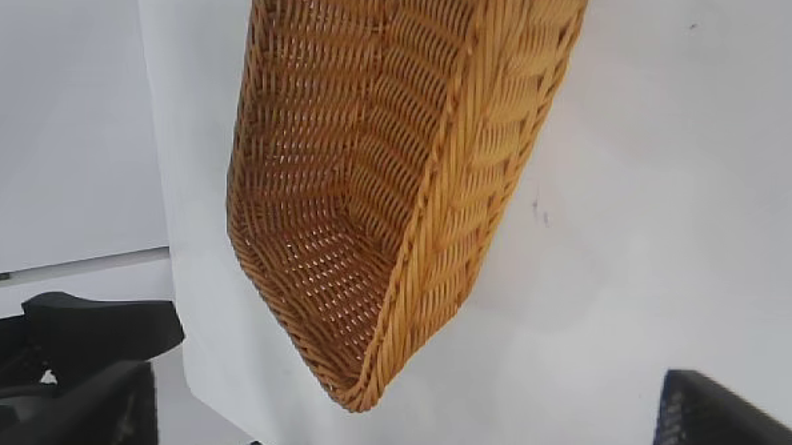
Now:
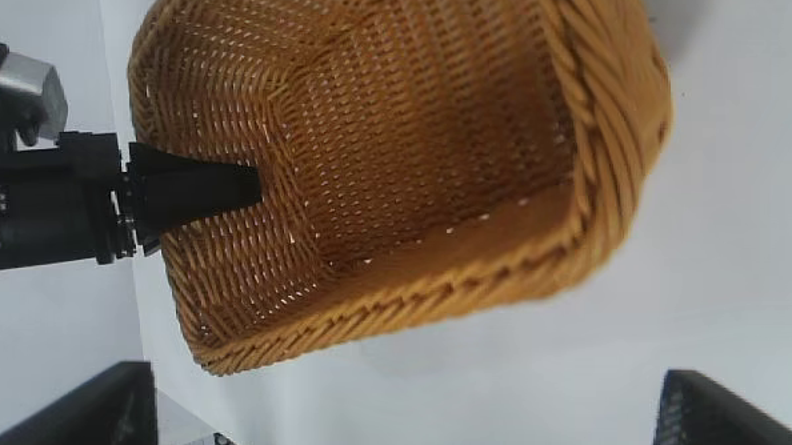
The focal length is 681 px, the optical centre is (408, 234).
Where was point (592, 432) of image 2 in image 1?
[636, 442]
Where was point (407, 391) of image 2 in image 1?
[445, 399]
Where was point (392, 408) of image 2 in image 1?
[430, 417]
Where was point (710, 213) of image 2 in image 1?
[756, 218]
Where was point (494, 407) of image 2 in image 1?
[534, 416]
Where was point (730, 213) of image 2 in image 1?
[777, 217]
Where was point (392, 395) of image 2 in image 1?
[430, 403]
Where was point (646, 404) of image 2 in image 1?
hidden
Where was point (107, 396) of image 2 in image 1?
on the gripper
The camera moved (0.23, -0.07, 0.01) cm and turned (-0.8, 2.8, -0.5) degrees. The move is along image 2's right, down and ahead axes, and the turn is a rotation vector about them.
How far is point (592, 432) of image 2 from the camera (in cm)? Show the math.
Match in image 1: (636, 442)
Lens distortion: small
With the camera's turn undone = (636, 442) rotated by (0.8, -2.8, 0.5) degrees = (597, 430)
Parallax in x = 597 − 592 = 5 px, too small to triangulate
Depth by eye ≈ 33.0 cm
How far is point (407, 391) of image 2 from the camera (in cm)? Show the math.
Match in image 1: (445, 399)
Lens distortion: small
With the camera's turn undone = (445, 399) rotated by (0.8, -2.8, 0.5) degrees = (410, 389)
Parallax in x = 410 − 407 = 3 px, too small to triangulate
Depth by eye ≈ 44.1 cm
